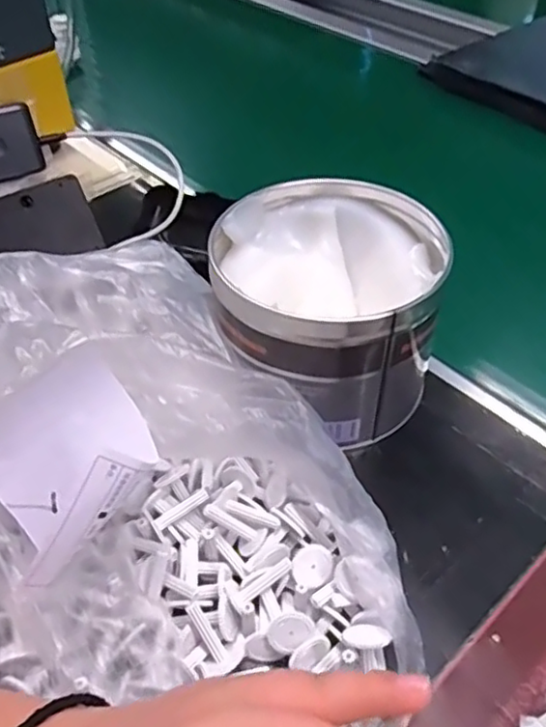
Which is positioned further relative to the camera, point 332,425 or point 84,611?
point 332,425

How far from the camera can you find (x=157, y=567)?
29.8 centimetres

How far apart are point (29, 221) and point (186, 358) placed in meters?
0.21

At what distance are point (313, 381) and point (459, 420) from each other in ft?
0.36

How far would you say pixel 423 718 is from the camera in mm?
272

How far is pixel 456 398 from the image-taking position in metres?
0.40

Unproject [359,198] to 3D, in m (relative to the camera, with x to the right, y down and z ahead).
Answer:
(0.052, -0.098, 0.386)

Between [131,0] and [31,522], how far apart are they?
1.31m

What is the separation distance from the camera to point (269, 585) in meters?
0.30

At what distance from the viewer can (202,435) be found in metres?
0.29

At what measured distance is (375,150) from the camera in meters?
0.90

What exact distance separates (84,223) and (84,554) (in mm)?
241

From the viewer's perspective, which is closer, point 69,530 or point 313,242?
point 69,530

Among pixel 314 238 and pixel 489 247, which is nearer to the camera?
pixel 314 238

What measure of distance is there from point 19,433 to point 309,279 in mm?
183

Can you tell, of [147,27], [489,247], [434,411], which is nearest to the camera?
[434,411]

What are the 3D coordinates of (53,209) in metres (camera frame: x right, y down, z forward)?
(-0.148, -0.103, 0.435)

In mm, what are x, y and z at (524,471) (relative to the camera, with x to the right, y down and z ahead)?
(141, 61, 360)

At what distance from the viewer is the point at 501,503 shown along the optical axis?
0.34m

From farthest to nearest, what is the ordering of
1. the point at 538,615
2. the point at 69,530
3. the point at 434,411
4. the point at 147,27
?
1. the point at 147,27
2. the point at 434,411
3. the point at 538,615
4. the point at 69,530

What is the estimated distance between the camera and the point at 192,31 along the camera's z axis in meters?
1.30

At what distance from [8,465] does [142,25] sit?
50.25 inches

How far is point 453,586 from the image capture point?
0.31m
